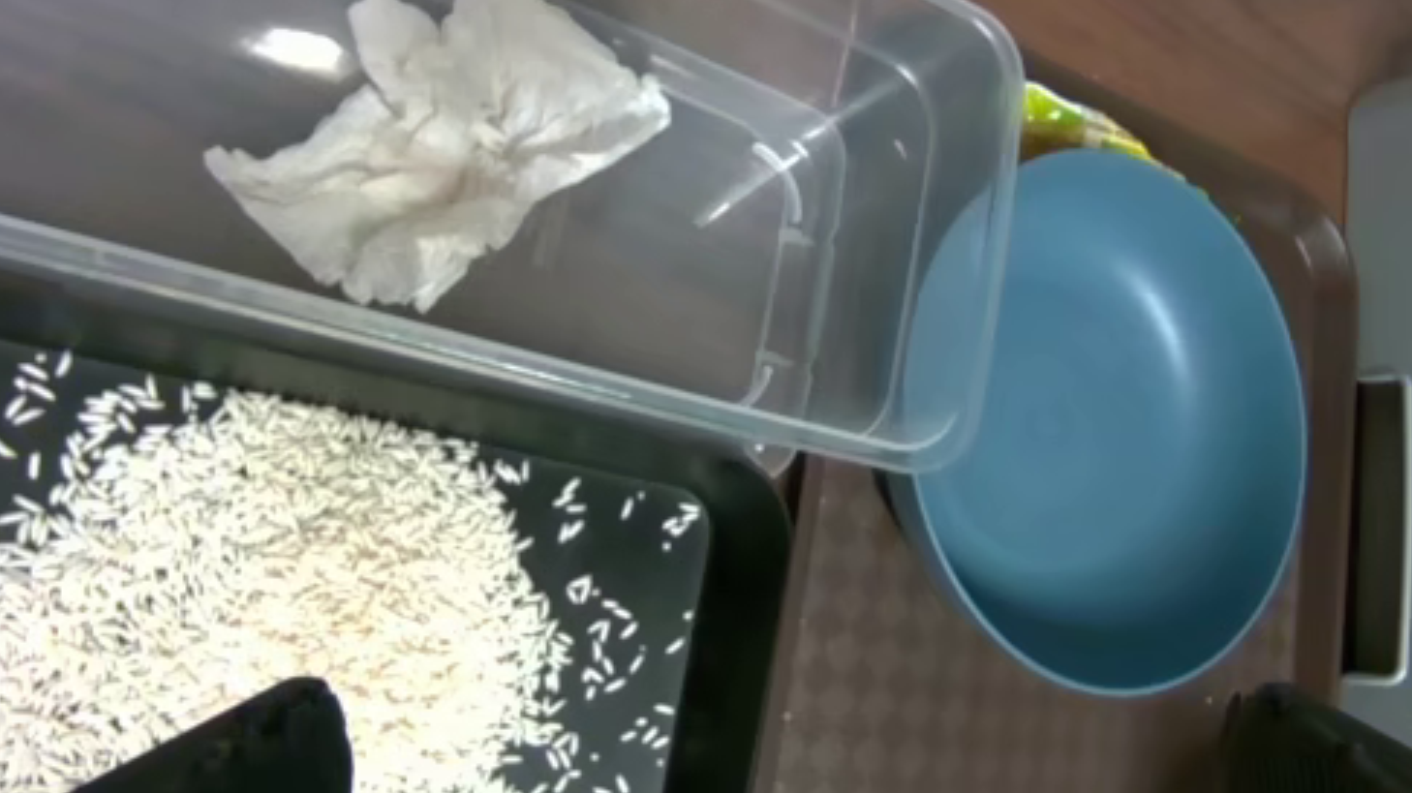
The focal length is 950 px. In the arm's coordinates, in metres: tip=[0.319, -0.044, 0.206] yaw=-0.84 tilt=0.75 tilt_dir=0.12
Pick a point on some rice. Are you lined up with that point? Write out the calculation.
Rice: at (265, 544)
Going straight down, the gripper lands at: (445, 592)
Gap right in the image ≈ -0.048 m
Gap up in the image ≈ 0.014 m
Image right, in the arm's axes = (cos(yaw), sin(yaw)) = (cos(-0.84), sin(-0.84)) = (0.667, -0.745)
Image up, in the arm's axes = (-sin(yaw), cos(yaw)) = (0.745, 0.667)
Move = gap right * image right + gap up * image up = -0.048 * (0.667, -0.745) + 0.014 * (0.745, 0.667) = (-0.022, 0.045) m
Goal = tip + move = (0.319, -0.044) + (-0.022, 0.045) = (0.297, 0.001) m
Length of the move = sqrt((-0.022)^2 + 0.045^2) = 0.050 m
Lined up (within 0.02 m)? 0.050 >= 0.02, so no
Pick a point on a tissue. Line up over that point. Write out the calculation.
Tissue: at (498, 108)
Going straight down, the gripper lands at: (445, 592)
Gap right in the image ≈ 0.002 m
Gap up in the image ≈ 0.138 m
Image right, in the arm's axes = (cos(yaw), sin(yaw)) = (cos(-0.84), sin(-0.84)) = (0.667, -0.745)
Image up, in the arm's axes = (-sin(yaw), cos(yaw)) = (0.745, 0.667)
Move = gap right * image right + gap up * image up = 0.002 * (0.667, -0.745) + 0.138 * (0.745, 0.667) = (0.104, 0.091) m
Goal = tip + move = (0.319, -0.044) + (0.104, 0.091) = (0.423, 0.047) m
Length of the move = sqrt(0.104^2 + 0.091^2) = 0.138 m
Lined up before moving (within 0.02 m)? 0.138 >= 0.02, so no
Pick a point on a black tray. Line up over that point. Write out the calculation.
Black tray: at (135, 335)
Going straight down, the gripper lands at: (445, 592)
Gap right in the image ≈ -0.083 m
Gap up in the image ≈ 0.068 m
Image right, in the arm's axes = (cos(yaw), sin(yaw)) = (cos(-0.84), sin(-0.84)) = (0.667, -0.745)
Image up, in the arm's axes = (-sin(yaw), cos(yaw)) = (0.745, 0.667)
Move = gap right * image right + gap up * image up = -0.083 * (0.667, -0.745) + 0.068 * (0.745, 0.667) = (-0.005, 0.107) m
Goal = tip + move = (0.319, -0.044) + (-0.005, 0.107) = (0.314, 0.063) m
Length of the move = sqrt((-0.005)^2 + 0.107^2) = 0.107 m
Lined up before moving (within 0.02 m)? 0.107 >= 0.02, so no
